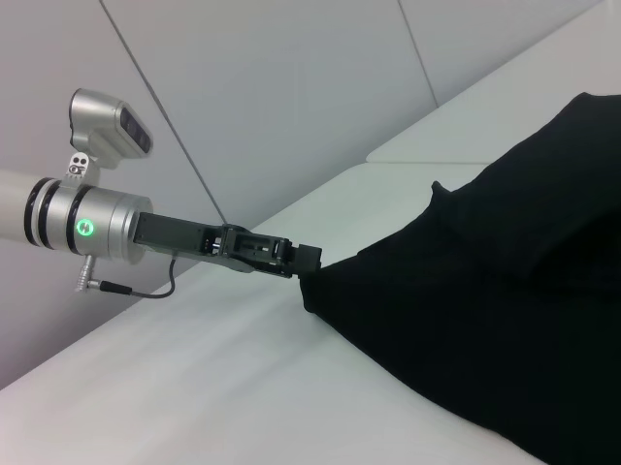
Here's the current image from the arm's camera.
Check which of the pale panelled wall at pixel (x=292, y=87) and the spot at (x=397, y=228) is farther from the camera.

The pale panelled wall at pixel (x=292, y=87).

Check which of the spot at (x=571, y=447) and the spot at (x=476, y=298) is farther from the camera.

The spot at (x=476, y=298).

Check which of the spot at (x=348, y=291) and the spot at (x=73, y=55) is farther from the camera.

The spot at (x=73, y=55).

Check which of the spot at (x=156, y=443) and the spot at (x=209, y=122) is farther from the camera.

The spot at (x=209, y=122).

